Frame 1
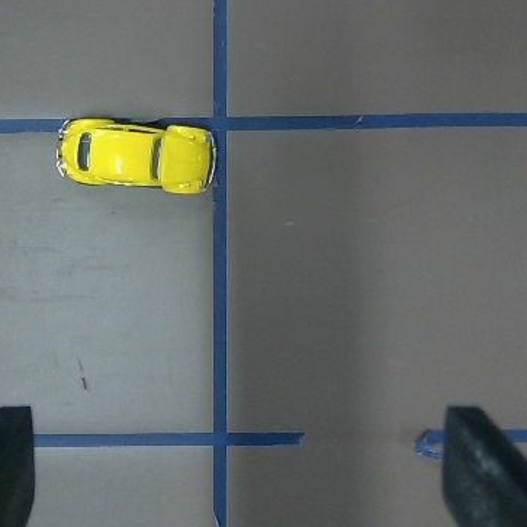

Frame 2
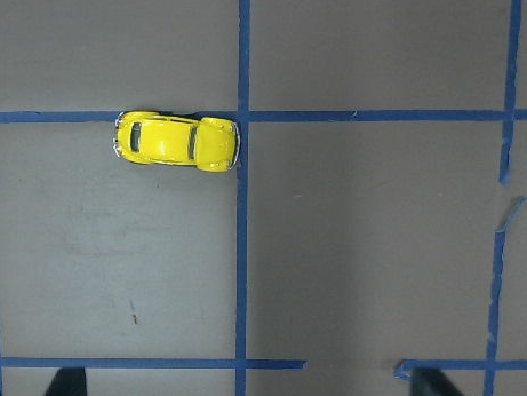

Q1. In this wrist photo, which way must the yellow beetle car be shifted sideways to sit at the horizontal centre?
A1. Right

